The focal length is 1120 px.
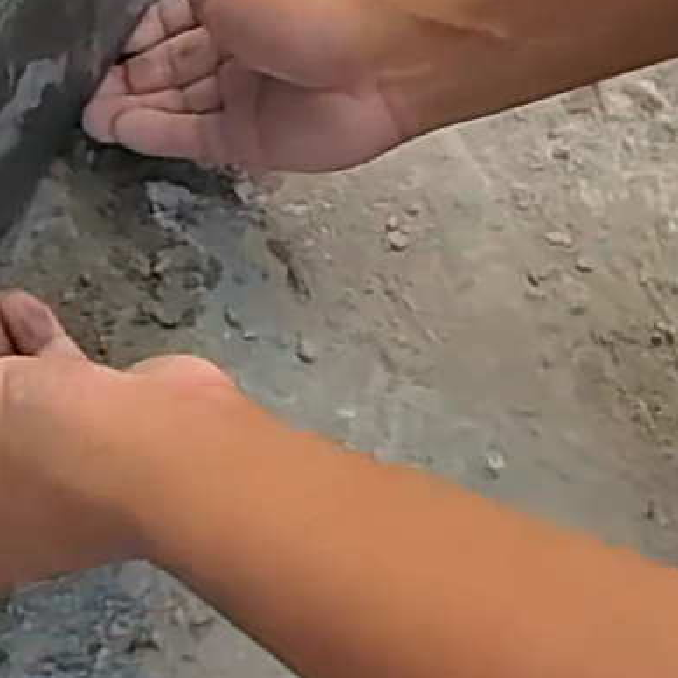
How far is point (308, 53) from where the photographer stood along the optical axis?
0.36 meters

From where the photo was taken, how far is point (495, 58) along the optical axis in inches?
14.04

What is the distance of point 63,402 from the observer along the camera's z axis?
0.962ft

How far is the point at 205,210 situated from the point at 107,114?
5.6 centimetres

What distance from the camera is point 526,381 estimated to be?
1.506 ft

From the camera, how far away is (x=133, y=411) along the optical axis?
11.57 inches

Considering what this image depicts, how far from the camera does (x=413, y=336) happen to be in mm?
449

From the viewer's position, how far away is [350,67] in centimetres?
35.7

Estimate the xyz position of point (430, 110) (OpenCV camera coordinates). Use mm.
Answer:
(30, -75, 369)

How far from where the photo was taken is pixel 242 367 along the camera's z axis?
1.396 ft

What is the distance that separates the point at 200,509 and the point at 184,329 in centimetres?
16.3

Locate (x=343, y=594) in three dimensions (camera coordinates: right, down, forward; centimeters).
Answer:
(0.0, 5.5, 25.3)

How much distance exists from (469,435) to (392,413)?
0.03 metres

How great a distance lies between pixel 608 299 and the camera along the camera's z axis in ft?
1.61

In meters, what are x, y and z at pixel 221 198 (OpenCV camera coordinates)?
(-0.048, -0.058, 0.454)

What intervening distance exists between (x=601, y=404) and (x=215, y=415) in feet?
0.72
